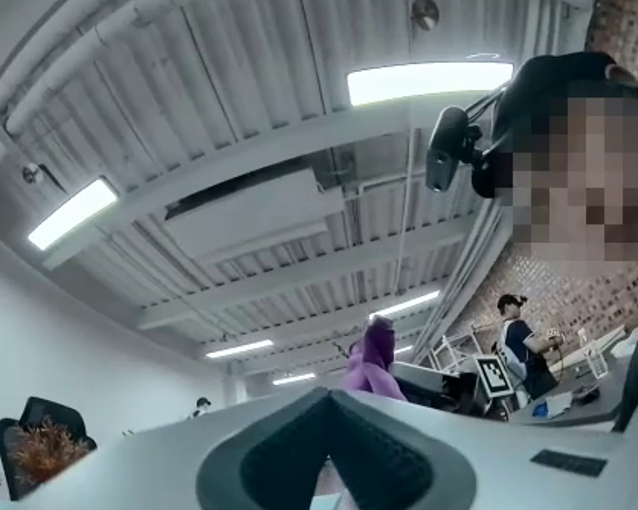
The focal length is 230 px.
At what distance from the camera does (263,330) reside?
17.295 feet

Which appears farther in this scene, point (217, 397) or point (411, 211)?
point (217, 397)

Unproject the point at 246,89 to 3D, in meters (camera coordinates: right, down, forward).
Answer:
(-0.649, -1.478, 1.790)

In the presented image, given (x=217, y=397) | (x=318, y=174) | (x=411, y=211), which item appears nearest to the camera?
(x=318, y=174)

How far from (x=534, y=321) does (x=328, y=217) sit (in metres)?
3.726

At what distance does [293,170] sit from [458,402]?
7.153 ft

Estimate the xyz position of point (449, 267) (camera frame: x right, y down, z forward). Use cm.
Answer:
(307.3, 27.5, 495.4)

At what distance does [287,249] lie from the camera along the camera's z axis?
345.2 centimetres

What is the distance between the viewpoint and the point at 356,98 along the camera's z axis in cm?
134.6

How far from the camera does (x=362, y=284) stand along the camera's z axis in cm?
465.6

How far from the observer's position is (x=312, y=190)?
88.17 inches

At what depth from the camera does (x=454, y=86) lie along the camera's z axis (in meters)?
1.304

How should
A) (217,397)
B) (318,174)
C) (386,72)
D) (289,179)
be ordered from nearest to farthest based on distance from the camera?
1. (386,72)
2. (289,179)
3. (318,174)
4. (217,397)

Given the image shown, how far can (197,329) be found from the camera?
15.115 ft

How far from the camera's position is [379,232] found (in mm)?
3574

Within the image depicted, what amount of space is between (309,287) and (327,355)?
2426 millimetres

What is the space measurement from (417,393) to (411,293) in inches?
214.83

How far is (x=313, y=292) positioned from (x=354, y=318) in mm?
1323

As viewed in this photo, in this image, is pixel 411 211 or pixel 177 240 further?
pixel 411 211

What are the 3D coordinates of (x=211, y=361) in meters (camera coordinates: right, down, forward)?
(-2.857, 2.748, 5.398)

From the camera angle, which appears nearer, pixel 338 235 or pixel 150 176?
pixel 150 176

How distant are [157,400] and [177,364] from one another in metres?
0.936

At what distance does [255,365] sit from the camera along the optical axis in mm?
5697
